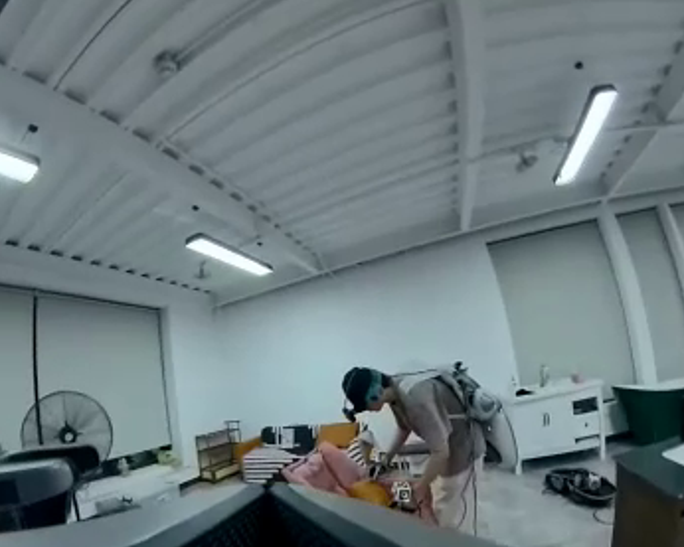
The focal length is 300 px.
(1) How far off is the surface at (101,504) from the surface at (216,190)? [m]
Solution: 3.331 m
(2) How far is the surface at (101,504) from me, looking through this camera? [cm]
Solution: 179.0 cm
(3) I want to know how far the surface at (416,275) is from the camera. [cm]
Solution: 392.6 cm
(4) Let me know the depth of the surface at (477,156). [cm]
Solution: 234.9 cm
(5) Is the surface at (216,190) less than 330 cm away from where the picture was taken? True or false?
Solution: true
